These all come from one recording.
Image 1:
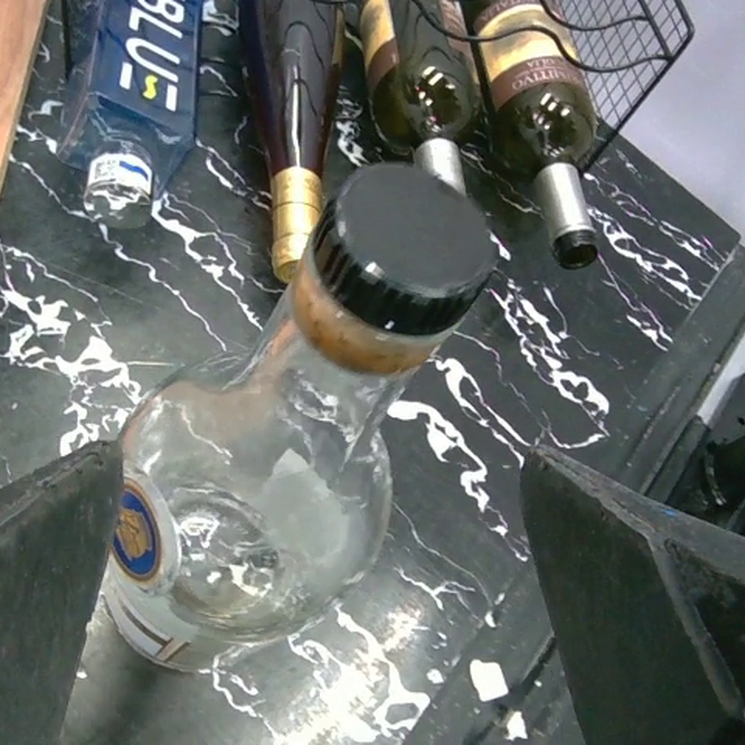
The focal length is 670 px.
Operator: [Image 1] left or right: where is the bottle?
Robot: left
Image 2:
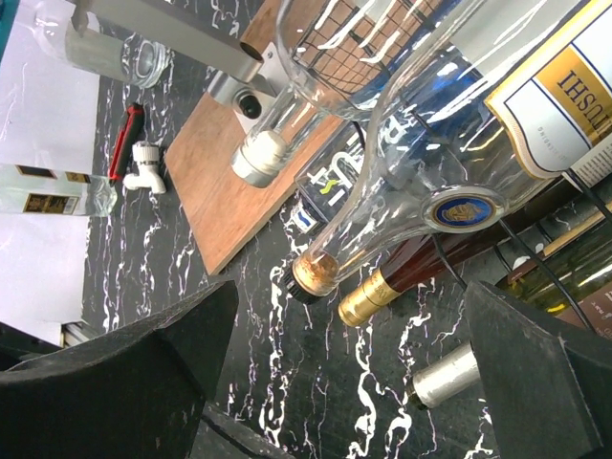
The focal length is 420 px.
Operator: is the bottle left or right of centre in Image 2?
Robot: left
